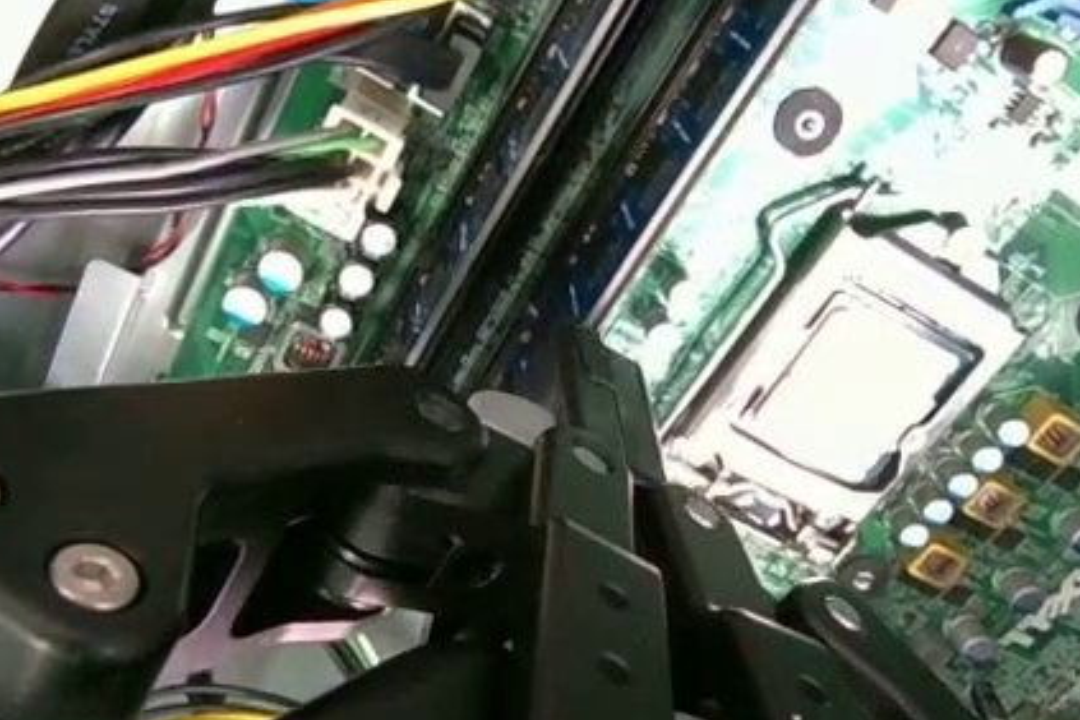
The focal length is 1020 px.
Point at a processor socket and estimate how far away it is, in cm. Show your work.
Pixel: (874, 343)
Endpoints: (766, 491), (936, 260)
Size in pixels = √((936 − 766)² + (491 − 260)²) = 287 px
Physical size ≈ 5.5 cm
Distance from the camera = focal length × physical size ÷ size in pixels = 1020 × 5.5 ÷ 287 = 19.5 cm
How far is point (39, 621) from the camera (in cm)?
6.8
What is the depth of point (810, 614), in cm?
12.0
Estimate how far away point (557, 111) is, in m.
0.158
